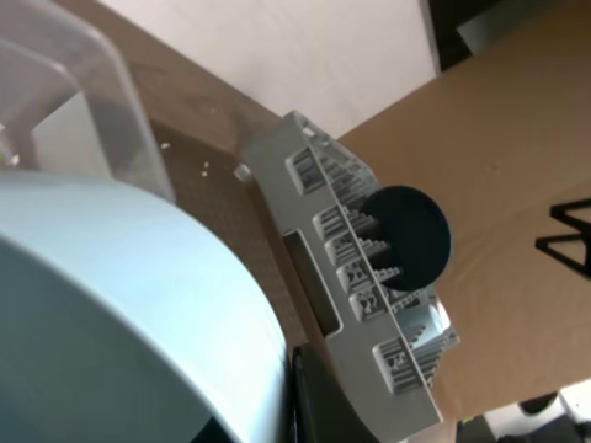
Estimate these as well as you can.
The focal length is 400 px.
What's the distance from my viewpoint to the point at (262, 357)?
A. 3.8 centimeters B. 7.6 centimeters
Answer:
B
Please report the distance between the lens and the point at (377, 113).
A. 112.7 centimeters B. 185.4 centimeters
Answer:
A
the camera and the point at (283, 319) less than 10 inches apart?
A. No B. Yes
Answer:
A
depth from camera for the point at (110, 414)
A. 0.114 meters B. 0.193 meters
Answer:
A
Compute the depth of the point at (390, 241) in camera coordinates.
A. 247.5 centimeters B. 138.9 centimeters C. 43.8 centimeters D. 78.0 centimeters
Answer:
D
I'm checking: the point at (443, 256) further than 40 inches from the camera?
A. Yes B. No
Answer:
B
